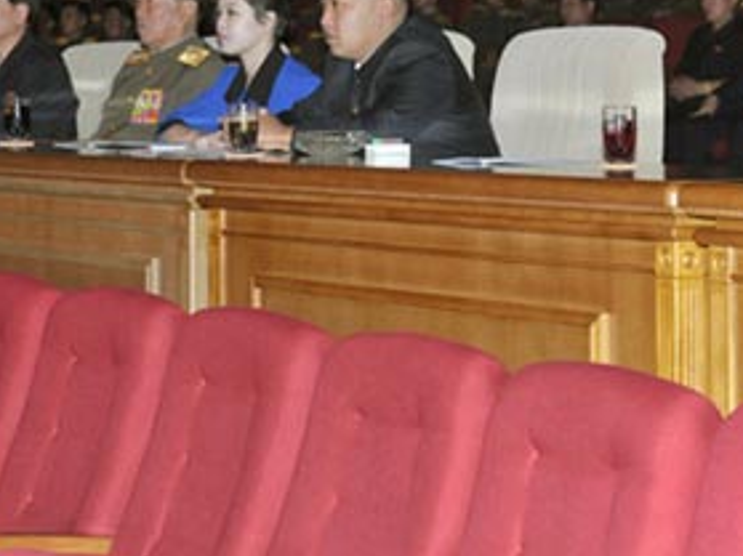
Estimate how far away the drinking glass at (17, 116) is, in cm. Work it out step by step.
Edge pixels: (14, 91), (14, 140)
True size ≈ 10.6 cm
Size in the image = 140 − 91 = 49 px
Focal length ≈ 2350 px
Depth = focal length × true size ÷ size in the image = 2350 × 10.6 ÷ 49 = 508.4 cm
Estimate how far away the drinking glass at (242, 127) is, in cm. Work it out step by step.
Edge pixels: (242, 102), (242, 153)
True size ≈ 9.4 cm
Size in the image = 153 − 102 = 51 px
Depth = focal length × true size ÷ size in the image = 2350 × 9.4 ÷ 51 = 433.1 cm
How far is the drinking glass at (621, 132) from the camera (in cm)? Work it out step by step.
Edge pixels: (619, 105), (619, 166)
True size ≈ 9.8 cm
Size in the image = 166 − 105 = 61 px
Depth = focal length × true size ÷ size in the image = 2350 × 9.8 ÷ 61 = 377.5 cm
